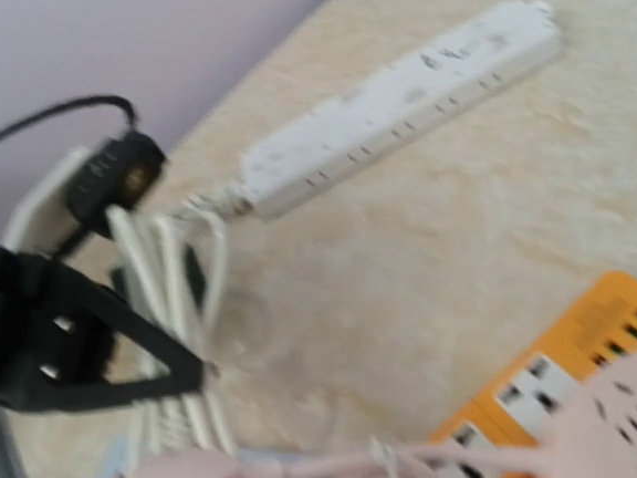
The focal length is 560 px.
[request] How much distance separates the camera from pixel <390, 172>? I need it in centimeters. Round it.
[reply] 46 centimeters
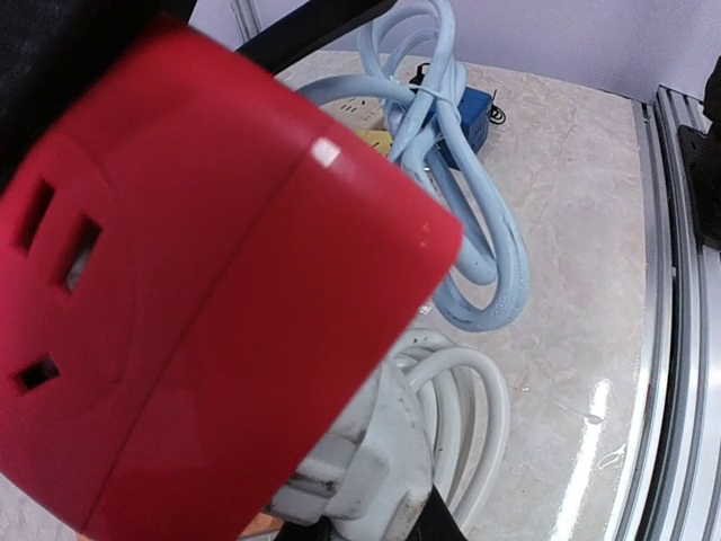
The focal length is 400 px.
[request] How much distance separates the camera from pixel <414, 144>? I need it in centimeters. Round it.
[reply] 14 centimeters
